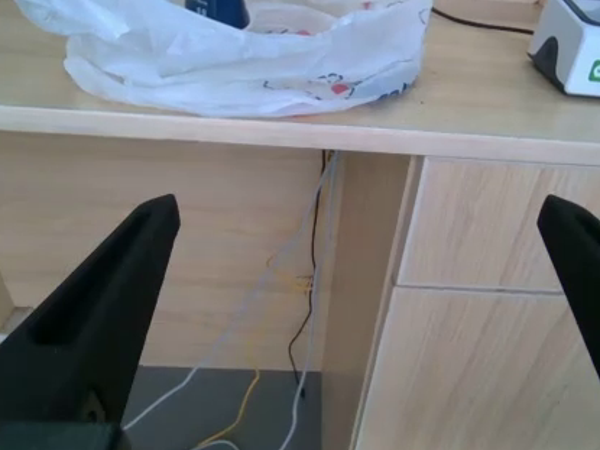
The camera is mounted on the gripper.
Is the spot at pixel column 194, row 259 at less than 2200 millimeters from the camera?
(A) No
(B) Yes
Answer:
(B) Yes
Is the spot at pixel column 483, row 126 at less than 140 millimeters from the camera?
(A) No
(B) Yes
Answer:
(A) No
Is the spot at pixel column 5, row 236 at less than 1900 millimeters from the camera?
(A) No
(B) Yes
Answer:
(B) Yes
